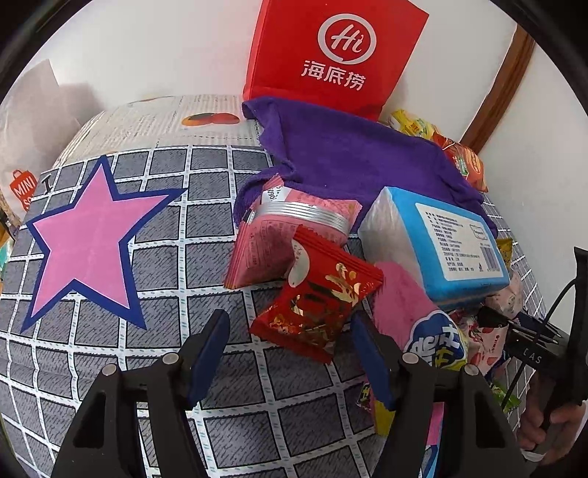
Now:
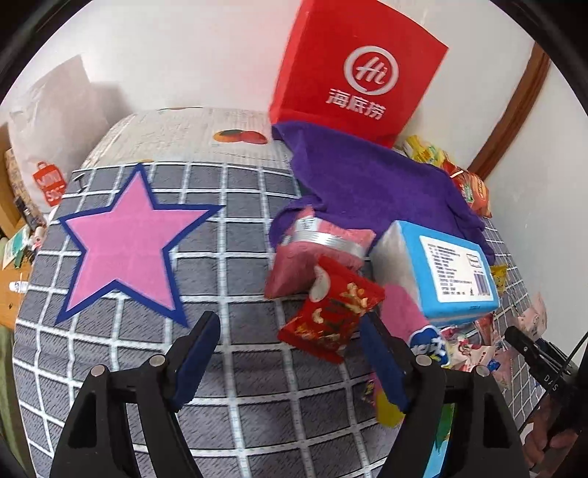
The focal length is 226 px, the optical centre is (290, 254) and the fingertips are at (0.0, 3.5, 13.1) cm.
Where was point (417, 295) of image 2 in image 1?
[418, 272]
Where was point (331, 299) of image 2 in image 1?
[313, 284]
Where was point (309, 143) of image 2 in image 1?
[282, 116]
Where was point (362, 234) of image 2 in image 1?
[344, 204]
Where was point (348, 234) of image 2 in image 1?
[325, 204]
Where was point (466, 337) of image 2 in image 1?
[475, 320]
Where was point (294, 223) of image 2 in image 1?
[259, 195]
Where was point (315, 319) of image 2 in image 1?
[293, 309]
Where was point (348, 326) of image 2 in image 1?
[337, 317]
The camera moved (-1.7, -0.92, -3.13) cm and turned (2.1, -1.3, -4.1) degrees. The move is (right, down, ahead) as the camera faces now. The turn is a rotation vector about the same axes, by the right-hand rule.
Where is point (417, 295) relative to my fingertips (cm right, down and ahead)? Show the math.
Same point in image 1: (418, 272)
Lens distortion: too large to triangulate
Estimated depth ≈ 14.7 cm
Right of the camera ≈ 9.5 cm
Down from the camera ≈ 3.0 cm
From the fingertips = (right, down, depth) - fingertips = (9.5, 3.0, 14.7) - (0.0, 3.5, 13.1) = (9.5, -0.5, 1.6) cm
Would the fingertips close on that exact spot? no
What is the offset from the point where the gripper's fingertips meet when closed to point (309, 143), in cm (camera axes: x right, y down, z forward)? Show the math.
Same point in image 1: (282, 116)
Lens distortion: too large to triangulate
Estimated depth ≈ 29.4 cm
Right of the camera ≈ 2.7 cm
Down from the camera ≈ -15.9 cm
From the fingertips = (right, down, depth) - fingertips = (2.7, -15.9, 29.4) - (0.0, 3.5, 13.1) = (2.7, -19.4, 16.3) cm
Would the fingertips close on that exact spot? no
